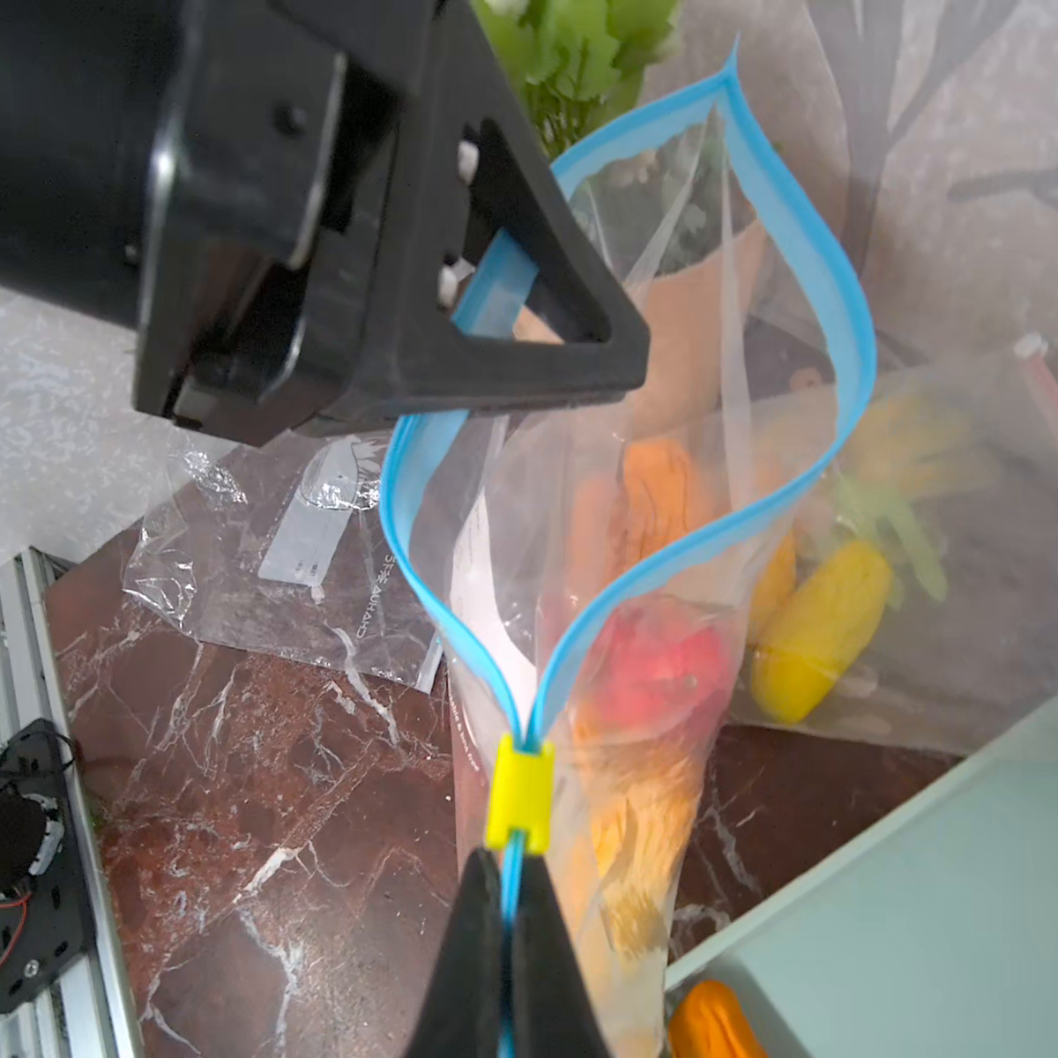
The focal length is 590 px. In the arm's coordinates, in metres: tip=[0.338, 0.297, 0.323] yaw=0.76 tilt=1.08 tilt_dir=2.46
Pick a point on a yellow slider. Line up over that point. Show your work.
Yellow slider: at (523, 793)
Where the gripper would land: (504, 871)
Gap right in the image ≈ 0.007 m
Gap up in the image ≈ 0.007 m
Image right, in the arm's axes = (cos(yaw), sin(yaw)) = (cos(0.76), sin(0.76)) = (0.725, 0.689)
Image up, in the arm's axes = (-sin(yaw), cos(yaw)) = (-0.689, 0.725)
Move = gap right * image right + gap up * image up = 0.007 * (0.725, 0.689) + 0.007 * (-0.689, 0.725) = (0.000, 0.010) m
Target = tip + move = (0.338, 0.297) + (0.000, 0.010) = (0.338, 0.307) m
Distance to move = sqrt(0.000^2 + 0.010^2) = 0.010 m
Lined up before moving (within 0.02 m)? 0.010 < 0.02, so yes
